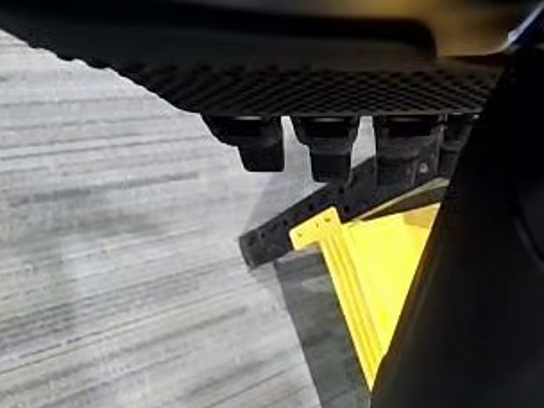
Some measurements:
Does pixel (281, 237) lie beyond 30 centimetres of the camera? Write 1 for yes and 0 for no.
1
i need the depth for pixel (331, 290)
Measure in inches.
30.5 inches
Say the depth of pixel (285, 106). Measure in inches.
3.7 inches
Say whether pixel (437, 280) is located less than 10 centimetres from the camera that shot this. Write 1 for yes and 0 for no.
1
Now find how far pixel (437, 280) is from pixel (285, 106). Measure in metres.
0.041 metres
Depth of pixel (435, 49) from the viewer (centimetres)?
6.2 centimetres
